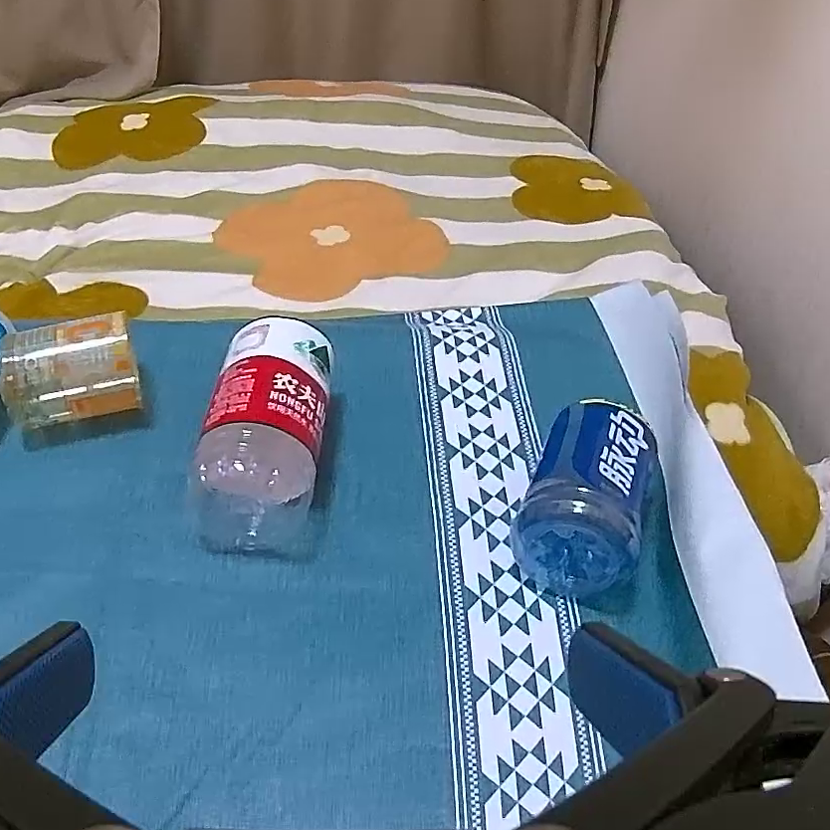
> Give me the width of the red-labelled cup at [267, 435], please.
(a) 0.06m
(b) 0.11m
(a)
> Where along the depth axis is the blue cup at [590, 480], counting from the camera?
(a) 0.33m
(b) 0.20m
(a)
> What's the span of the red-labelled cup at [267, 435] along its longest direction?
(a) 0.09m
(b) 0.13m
(b)
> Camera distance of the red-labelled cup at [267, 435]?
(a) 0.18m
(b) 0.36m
(b)
